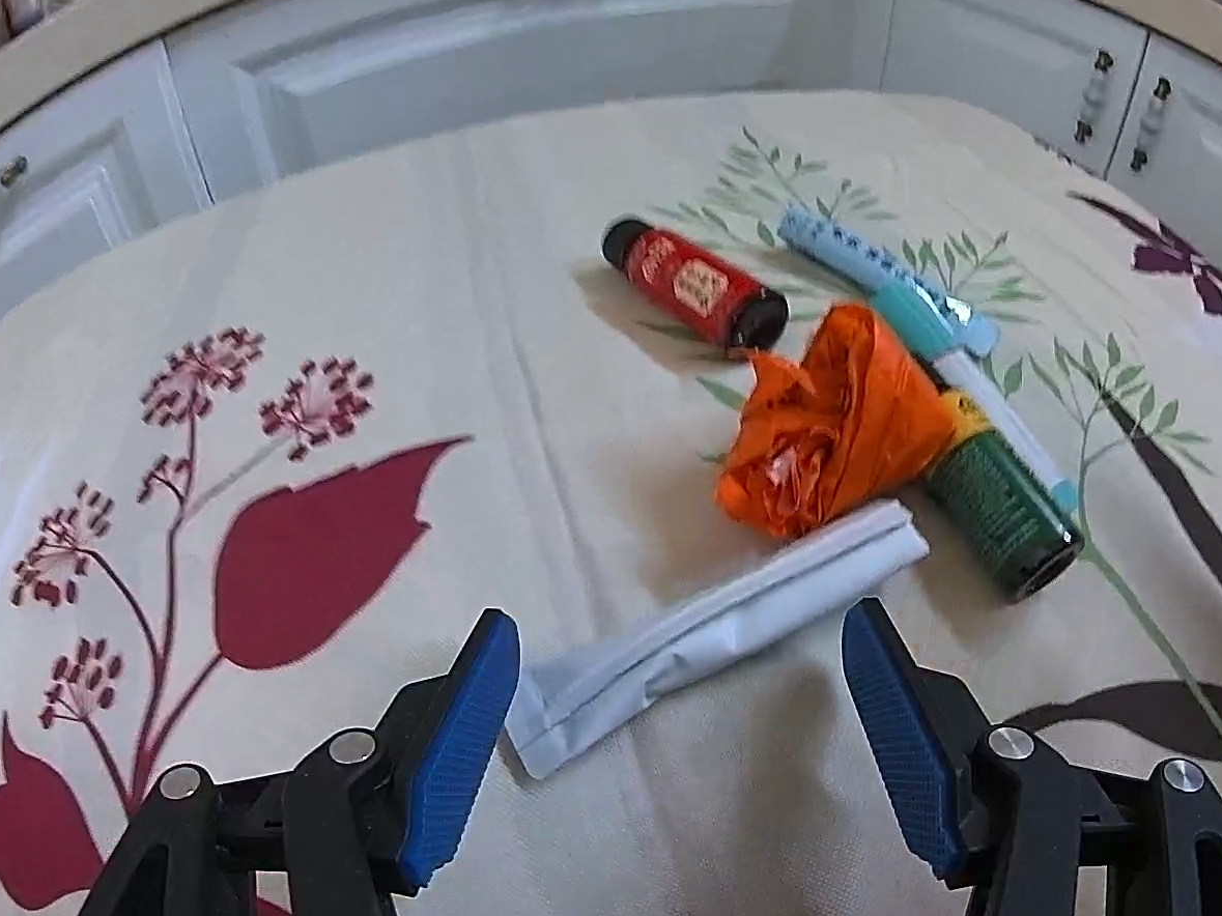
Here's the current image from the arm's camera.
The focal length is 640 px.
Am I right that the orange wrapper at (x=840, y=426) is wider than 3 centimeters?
Yes

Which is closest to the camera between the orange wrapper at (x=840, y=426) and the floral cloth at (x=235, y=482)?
The orange wrapper

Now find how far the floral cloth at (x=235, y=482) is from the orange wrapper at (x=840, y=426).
Around 17 centimeters

